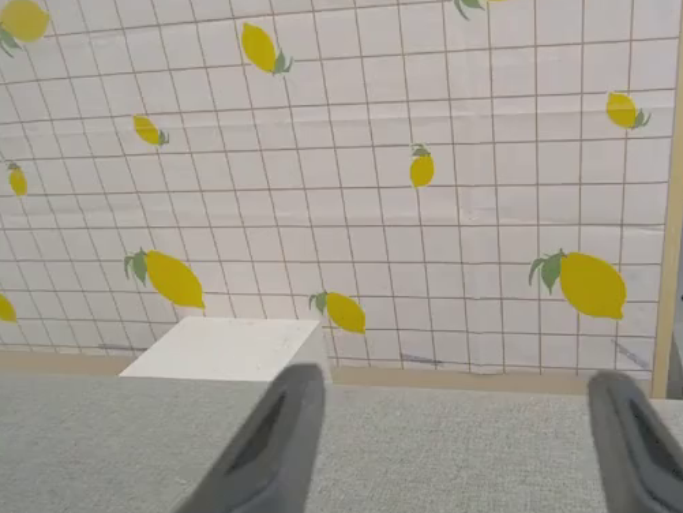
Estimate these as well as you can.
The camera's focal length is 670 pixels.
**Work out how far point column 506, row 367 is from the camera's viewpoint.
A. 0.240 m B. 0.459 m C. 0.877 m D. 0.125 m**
C.

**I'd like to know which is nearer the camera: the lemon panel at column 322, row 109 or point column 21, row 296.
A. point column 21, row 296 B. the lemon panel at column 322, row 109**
B.

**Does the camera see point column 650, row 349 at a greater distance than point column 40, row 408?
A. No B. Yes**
B.

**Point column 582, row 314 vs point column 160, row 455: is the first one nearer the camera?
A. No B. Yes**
A.

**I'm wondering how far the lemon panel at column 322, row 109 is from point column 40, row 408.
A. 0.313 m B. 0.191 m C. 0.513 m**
C.

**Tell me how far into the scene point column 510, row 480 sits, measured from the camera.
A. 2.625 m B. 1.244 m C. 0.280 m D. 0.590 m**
C.

